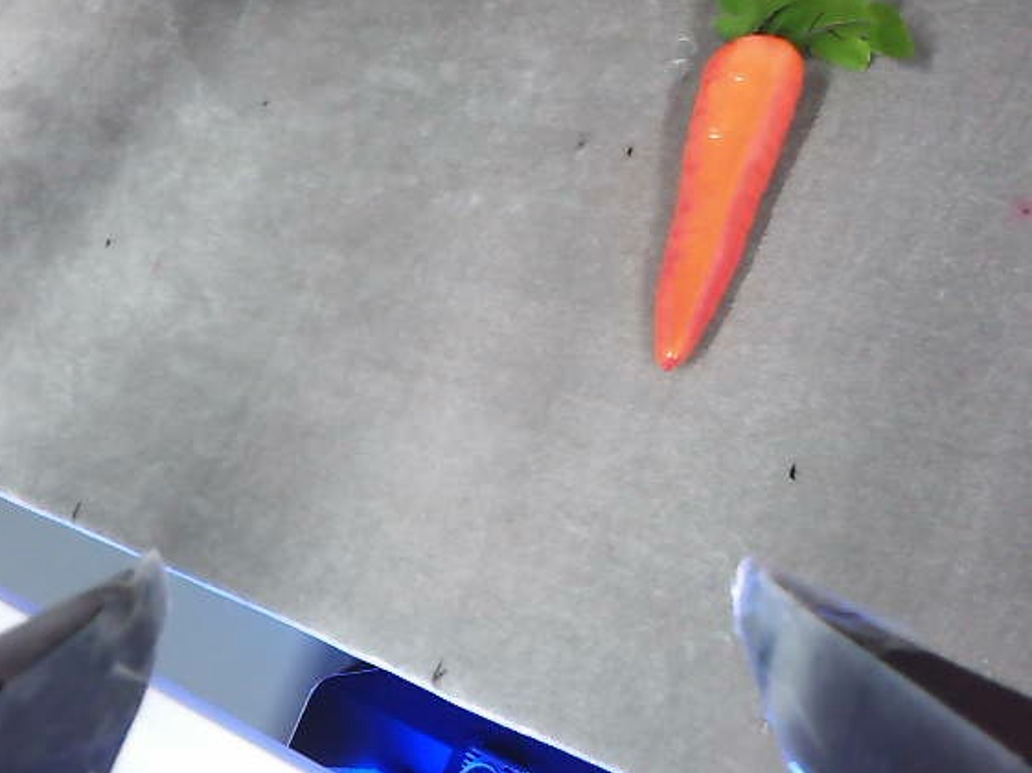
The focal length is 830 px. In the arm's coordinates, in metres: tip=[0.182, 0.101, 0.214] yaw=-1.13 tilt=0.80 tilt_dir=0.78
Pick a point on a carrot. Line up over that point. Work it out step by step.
Carrot: pixel (830, 21)
Going straight down, the gripper lands at: (625, 679)
Gap right in the image ~ 0.106 m
Gap up in the image ~ 0.254 m
Image right, in the arm's axes = (cos(yaw), sin(yaw)) = (cos(-1.13), sin(-1.13)) = (0.427, -0.904)
Image up, in the arm's axes = (-sin(yaw), cos(yaw)) = (0.904, 0.427)
Move = gap right * image right + gap up * image up = 0.106 * (0.427, -0.904) + 0.254 * (0.904, 0.427) = (0.275, 0.013) m
New position = tip + move = (0.182, 0.101) + (0.275, 0.013) = (0.457, 0.114) m
Distance to move = sqrt(0.275**2 + 0.013**2) = 0.275 m
Lined up already (within 0.02 m)? 0.275 >= 0.02, so no
